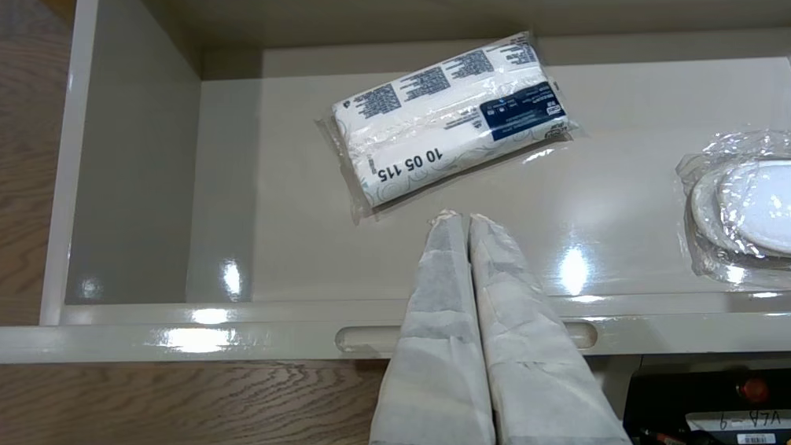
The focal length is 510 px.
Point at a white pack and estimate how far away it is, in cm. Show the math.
Location: (450, 117)
Edge pixels: (424, 67), (464, 171)
Span in the image = √((464 − 424)² + (171 − 67)²) = 111 px
Actual span ≈ 10.0 cm
Distance from the camera = focal length × actual span ÷ span in the image = 510 × 10.0 ÷ 111 = 45.9 cm
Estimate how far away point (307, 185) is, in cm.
47.1
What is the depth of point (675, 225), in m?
0.45
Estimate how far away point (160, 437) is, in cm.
81.9
